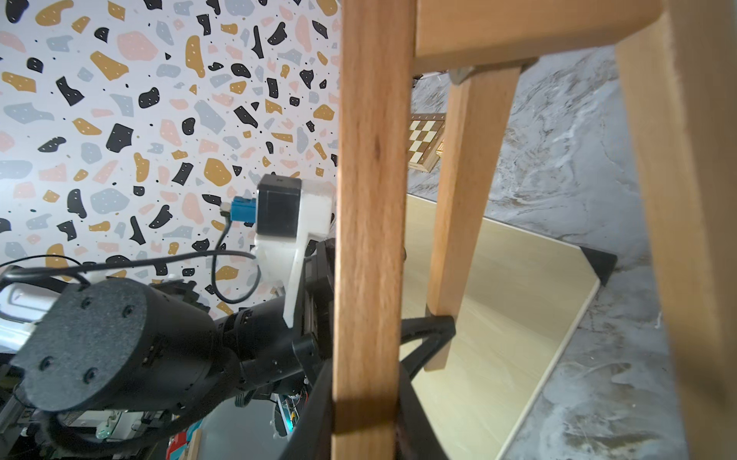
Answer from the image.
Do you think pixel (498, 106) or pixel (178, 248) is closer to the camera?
pixel (498, 106)
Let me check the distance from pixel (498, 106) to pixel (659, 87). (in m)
0.040 m
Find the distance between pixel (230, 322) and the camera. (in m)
0.186 m
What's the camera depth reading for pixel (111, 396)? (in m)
0.113 m
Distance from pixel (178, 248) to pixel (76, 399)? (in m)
0.632 m
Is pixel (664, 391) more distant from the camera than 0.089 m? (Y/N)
Y
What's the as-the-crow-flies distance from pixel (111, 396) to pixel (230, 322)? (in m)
0.074 m
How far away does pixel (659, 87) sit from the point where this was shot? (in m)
0.069 m
